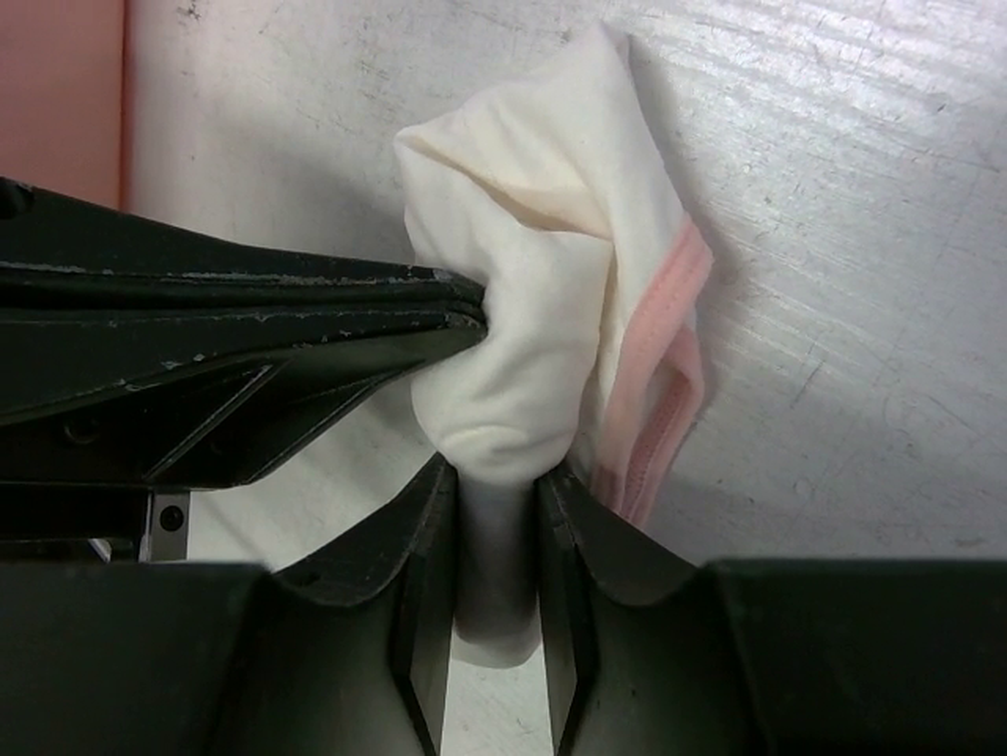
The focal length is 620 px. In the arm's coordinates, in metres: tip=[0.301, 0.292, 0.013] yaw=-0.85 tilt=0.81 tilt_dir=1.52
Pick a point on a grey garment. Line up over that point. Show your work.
Grey garment: at (497, 629)
Spot straight below the gripper: (511, 440)
Offset right in the image ≈ 0.019 m (measured parallel to the ground, though from here the point appears left of the landing spot)
Offset up in the image ≈ -0.029 m
Image right, in the arm's axes = (cos(yaw), sin(yaw)) = (cos(-0.85), sin(-0.85)) = (0.660, -0.751)
Image up, in the arm's axes = (-sin(yaw), cos(yaw)) = (0.751, 0.660)
Move = offset right × image right + offset up × image up = 0.019 × (0.660, -0.751) + (-0.029) × (0.751, 0.660) = (-0.009, -0.033) m
Target = tip + move = (0.301, 0.292) + (-0.009, -0.033) = (0.292, 0.259) m
Distance to move = √((-0.009)² + (-0.033)²) = 0.034 m
Lined up before the move (within 0.02 m)? 0.034 ≥ 0.02, so no
